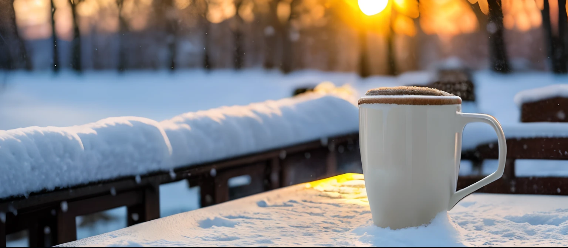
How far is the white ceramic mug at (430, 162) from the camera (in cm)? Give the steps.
Endpoints: (360, 158), (506, 158)
Physical size ≈ 18.7 cm
Size in pixels = 506 - 360 = 146 px
Focal length ≈ 430 px
Distance from the camera = focal length * physical size / size in pixels = 430 * 18.7 / 146 = 55.1 cm
